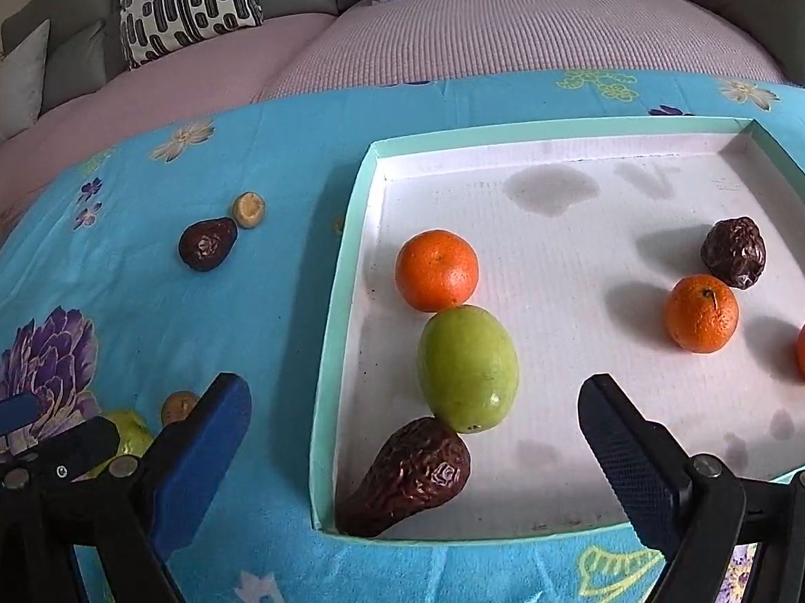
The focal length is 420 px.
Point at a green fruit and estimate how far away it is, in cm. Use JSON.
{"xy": [469, 376], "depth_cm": 14.4}
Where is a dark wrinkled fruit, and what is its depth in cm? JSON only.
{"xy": [422, 466], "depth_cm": 12.9}
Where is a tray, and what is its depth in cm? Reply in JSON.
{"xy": [584, 220], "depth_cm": 22.9}
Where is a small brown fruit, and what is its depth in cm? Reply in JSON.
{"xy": [246, 211], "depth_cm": 27.8}
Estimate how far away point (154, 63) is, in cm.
74.3
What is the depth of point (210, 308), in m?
0.237
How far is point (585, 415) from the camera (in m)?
0.100
